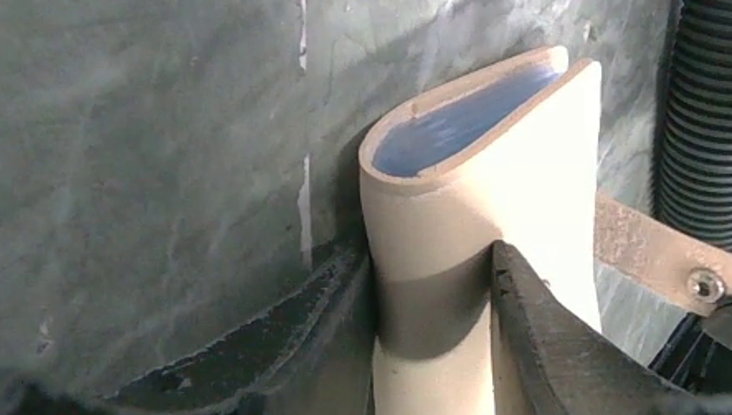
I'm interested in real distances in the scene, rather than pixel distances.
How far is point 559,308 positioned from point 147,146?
6.4 centimetres

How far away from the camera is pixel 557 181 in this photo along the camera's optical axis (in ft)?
0.497

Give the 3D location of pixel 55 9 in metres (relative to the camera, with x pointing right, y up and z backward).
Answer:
(-0.037, 0.024, -0.091)

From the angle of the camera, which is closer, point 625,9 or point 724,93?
point 625,9

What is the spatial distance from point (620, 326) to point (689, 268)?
6.66 inches

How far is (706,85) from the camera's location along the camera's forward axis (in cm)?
25.4

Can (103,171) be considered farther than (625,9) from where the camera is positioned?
No

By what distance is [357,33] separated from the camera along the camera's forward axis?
0.132 metres

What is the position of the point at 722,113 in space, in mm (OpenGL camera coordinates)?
(137, 36, -256)

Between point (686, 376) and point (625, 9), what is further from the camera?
point (686, 376)

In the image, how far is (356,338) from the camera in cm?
11.7

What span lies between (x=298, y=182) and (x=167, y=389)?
0.199ft

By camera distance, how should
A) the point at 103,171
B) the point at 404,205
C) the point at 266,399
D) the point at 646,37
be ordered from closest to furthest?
the point at 266,399 → the point at 103,171 → the point at 404,205 → the point at 646,37

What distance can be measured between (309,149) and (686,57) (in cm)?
18.6

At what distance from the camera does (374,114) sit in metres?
0.143

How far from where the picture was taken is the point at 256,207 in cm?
12.7

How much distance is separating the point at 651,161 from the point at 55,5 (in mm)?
262

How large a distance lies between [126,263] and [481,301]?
6.8cm

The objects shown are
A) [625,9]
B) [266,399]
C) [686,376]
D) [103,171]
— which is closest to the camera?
[266,399]

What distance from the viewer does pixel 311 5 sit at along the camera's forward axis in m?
0.121

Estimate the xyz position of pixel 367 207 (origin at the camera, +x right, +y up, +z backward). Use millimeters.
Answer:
(1, 0, -132)

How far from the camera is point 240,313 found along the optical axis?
13.3 cm

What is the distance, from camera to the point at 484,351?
154 mm
